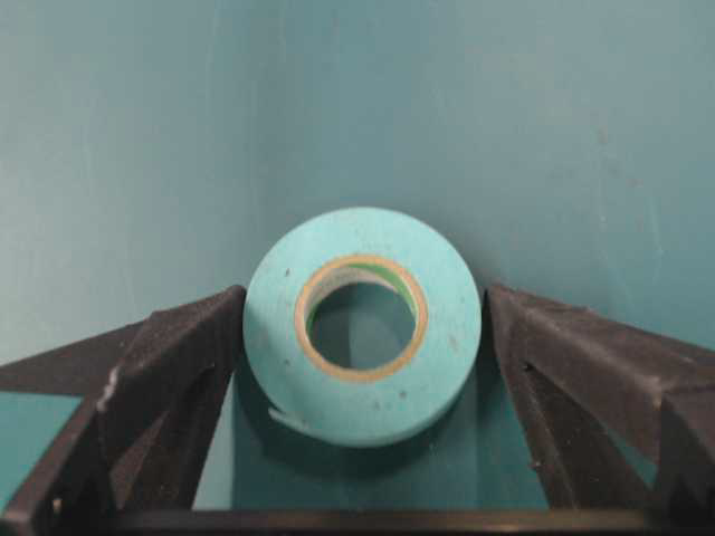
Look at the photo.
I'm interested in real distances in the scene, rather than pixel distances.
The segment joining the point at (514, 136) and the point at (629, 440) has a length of 4.2 in.
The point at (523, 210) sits 7.1 in from the camera.
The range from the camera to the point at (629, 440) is 3.9 in.
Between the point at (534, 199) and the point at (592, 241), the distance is 0.7 in.
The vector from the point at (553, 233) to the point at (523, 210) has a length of 0.4 in.
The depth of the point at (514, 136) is 7.4 in.
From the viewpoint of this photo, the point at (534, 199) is 7.1 in away.
